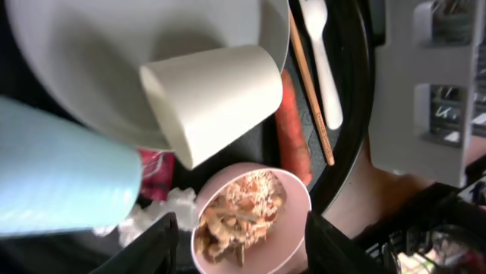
- For the light blue cup near (71, 171) to have a larger x coordinate than the white tissue near (179, 205), which way must the x-axis increase across the image: left or right? Format: JSON
- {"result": "left"}
- Which direction, left or right, do you sweep the white tissue near (179, 205) to get it closer to the gripper, as the camera sees it? Format: JSON
- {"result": "right"}
- If the gripper moves left in the camera's view, relative to the light blue cup near (71, 171) is it heading away from it or toward it? Format: JSON
- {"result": "toward it"}
